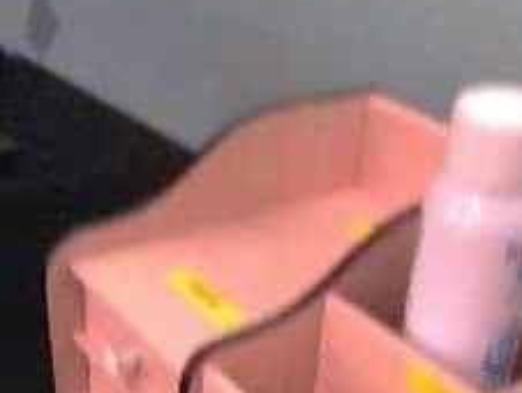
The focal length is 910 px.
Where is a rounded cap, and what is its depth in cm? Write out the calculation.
Pixel: (506, 123)
Opposite edges: (496, 191), (511, 85)
Span in the image = sqrt((511 - 496)^2 + (191 - 85)^2) = 107 px
Physical span: about 3.6 cm
Distance from the camera = focal length * physical span / span in the image = 910 * 3.6 / 107 = 30.6 cm
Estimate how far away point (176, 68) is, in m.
0.748
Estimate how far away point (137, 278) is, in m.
0.404
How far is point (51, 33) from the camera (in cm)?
89.9
